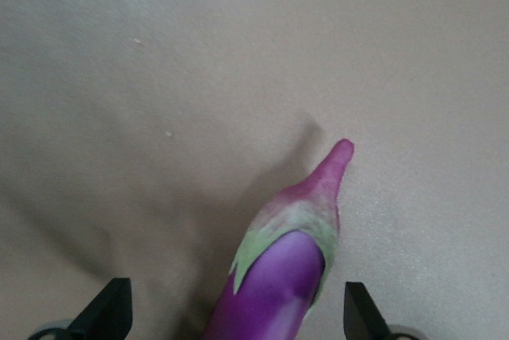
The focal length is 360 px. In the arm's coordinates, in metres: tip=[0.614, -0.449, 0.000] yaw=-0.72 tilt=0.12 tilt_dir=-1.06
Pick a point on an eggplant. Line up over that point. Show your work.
Eggplant: pixel (271, 298)
Spot straight below the gripper: (238, 302)
Gap right in the picture ~ 0.011 m
Gap up in the picture ~ 0.019 m
Picture right, in the arm's axes = (cos(yaw), sin(yaw)) = (cos(-0.72), sin(-0.72)) = (0.752, -0.659)
Picture up, in the arm's axes = (-sin(yaw), cos(yaw)) = (0.659, 0.752)
Move = gap right * picture right + gap up * picture up = 0.011 * (0.752, -0.659) + 0.019 * (0.659, 0.752) = (0.021, 0.007) m
Target = tip + move = (0.614, -0.449) + (0.021, 0.007) = (0.635, -0.442) m
Length of the move = sqrt(0.021**2 + 0.007**2) = 0.022 m
Lined up to begin with (within 0.02 m)? 0.022 >= 0.02, so no
